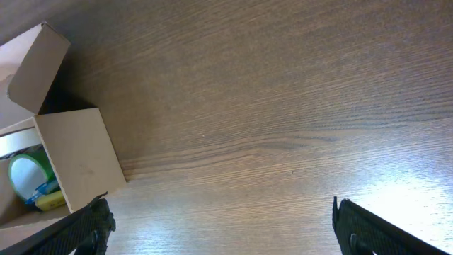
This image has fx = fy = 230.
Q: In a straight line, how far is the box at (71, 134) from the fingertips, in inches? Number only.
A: 11.9
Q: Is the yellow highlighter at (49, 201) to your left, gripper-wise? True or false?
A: true
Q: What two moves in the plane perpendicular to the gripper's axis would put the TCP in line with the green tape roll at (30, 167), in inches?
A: left: 12.3, down: 5.5
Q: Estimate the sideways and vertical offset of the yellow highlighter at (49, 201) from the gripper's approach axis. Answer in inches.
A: left: 10.8, down: 7.2
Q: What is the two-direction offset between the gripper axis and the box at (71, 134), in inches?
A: left: 8.3, down: 2.7
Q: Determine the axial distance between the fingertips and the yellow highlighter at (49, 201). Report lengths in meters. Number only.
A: 0.202
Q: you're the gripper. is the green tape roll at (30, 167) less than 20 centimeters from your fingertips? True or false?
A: false
